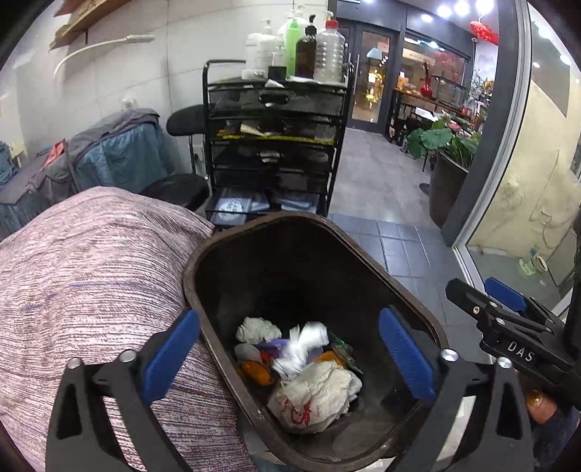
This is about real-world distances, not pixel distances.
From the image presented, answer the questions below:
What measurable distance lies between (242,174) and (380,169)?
2114 millimetres

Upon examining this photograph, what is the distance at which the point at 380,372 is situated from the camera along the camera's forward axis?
291mm

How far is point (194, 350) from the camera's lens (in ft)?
0.54

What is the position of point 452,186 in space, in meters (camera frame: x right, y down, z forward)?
(1.186, -0.380, 1.328)

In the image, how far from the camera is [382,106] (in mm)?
3230

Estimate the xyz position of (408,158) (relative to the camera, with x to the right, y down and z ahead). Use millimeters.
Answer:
(1680, -1121, 2786)

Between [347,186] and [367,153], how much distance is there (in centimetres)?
113.2

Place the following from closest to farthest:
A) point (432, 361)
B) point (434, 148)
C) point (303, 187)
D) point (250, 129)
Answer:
point (432, 361), point (250, 129), point (303, 187), point (434, 148)

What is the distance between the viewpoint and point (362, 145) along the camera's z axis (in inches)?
115.55

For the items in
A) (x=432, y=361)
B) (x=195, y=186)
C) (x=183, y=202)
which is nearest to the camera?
(x=432, y=361)

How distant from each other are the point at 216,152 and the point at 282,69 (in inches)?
11.01

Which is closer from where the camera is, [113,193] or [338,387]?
[113,193]

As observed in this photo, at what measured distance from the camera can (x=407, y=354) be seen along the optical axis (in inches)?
2.93

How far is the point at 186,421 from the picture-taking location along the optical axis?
4.18 inches

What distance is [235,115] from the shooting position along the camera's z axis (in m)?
0.48

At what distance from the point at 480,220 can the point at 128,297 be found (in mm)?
1554

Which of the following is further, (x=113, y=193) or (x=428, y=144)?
(x=428, y=144)

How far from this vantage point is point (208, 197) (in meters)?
0.81

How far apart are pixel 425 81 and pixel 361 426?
4.42 meters

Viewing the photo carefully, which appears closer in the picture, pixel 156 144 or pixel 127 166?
pixel 127 166

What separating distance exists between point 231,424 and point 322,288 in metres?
0.25

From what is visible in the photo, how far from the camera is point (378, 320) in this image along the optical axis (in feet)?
0.89

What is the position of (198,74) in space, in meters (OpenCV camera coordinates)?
(-0.419, -0.743, 0.776)
